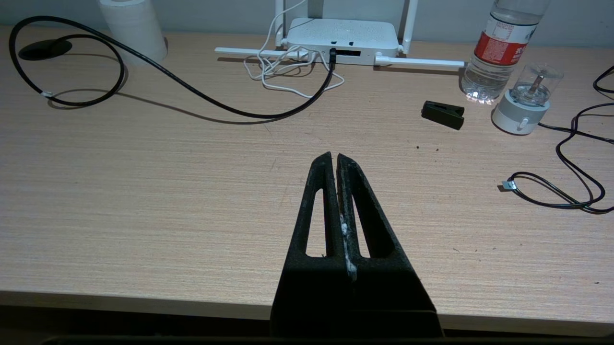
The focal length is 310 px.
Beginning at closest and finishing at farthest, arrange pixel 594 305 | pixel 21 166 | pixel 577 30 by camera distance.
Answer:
pixel 594 305
pixel 21 166
pixel 577 30

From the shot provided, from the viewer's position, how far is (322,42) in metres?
0.581

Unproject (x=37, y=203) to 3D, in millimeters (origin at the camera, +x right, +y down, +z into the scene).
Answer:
(-313, 33, 361)

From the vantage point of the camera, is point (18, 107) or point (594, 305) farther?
point (18, 107)

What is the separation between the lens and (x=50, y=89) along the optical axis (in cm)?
51.0

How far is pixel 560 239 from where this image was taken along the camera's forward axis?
1.115ft

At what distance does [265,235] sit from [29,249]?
0.243 meters

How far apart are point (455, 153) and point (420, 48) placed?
1.041ft

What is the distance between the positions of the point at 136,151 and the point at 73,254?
0.154 m

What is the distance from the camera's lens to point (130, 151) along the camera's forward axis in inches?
16.61

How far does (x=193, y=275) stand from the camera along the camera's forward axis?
30.8cm

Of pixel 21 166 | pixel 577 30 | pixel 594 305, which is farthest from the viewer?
pixel 577 30

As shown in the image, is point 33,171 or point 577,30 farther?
point 577,30

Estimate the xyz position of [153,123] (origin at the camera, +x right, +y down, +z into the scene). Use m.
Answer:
(-0.226, -0.076, 0.461)

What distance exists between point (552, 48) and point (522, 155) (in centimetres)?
39.4

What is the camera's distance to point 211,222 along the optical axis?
1.152ft

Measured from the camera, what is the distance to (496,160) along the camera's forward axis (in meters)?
0.422

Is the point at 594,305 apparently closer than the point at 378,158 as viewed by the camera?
Yes

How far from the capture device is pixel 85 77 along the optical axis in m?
0.536

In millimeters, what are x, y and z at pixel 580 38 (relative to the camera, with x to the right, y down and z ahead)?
(561, -279, 635)

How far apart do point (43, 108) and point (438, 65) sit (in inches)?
25.83

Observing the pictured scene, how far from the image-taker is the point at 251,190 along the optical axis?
1.251 feet

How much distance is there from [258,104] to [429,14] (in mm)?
406
